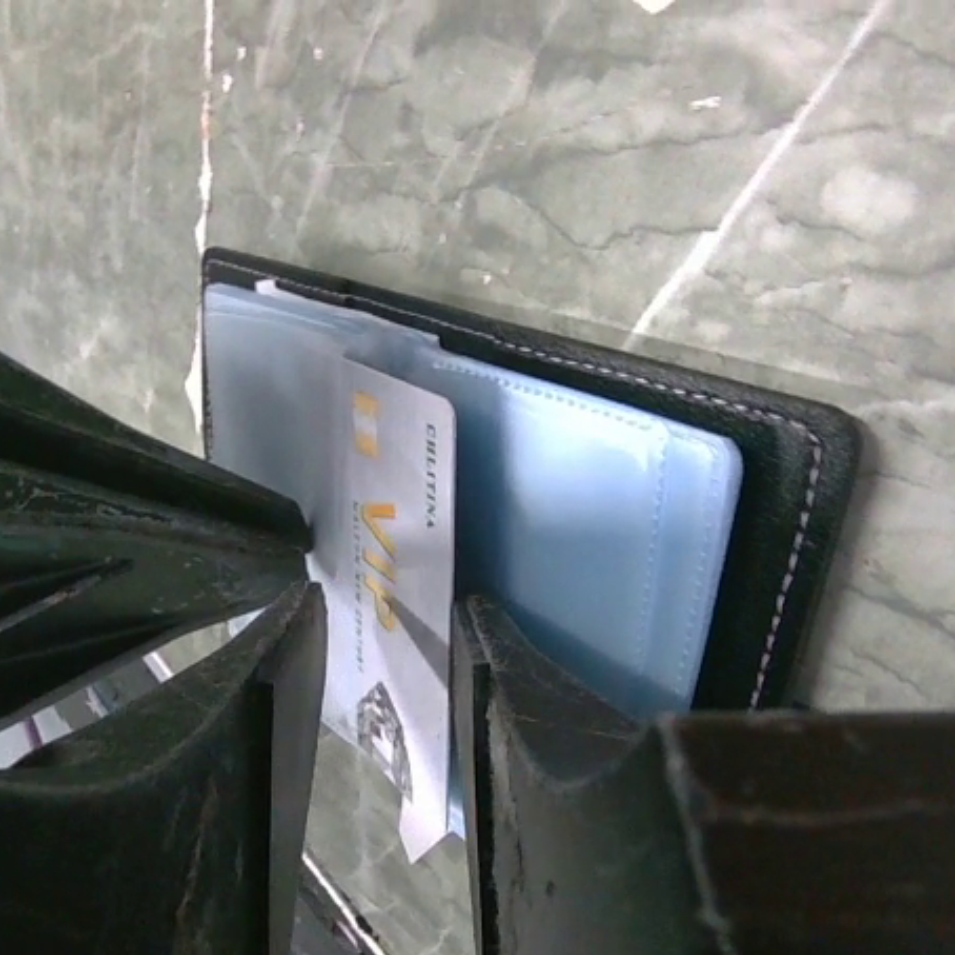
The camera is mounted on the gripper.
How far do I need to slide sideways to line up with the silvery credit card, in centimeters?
0.4 cm left.
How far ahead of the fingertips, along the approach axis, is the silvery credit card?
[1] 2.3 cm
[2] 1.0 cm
[2] 1.0 cm
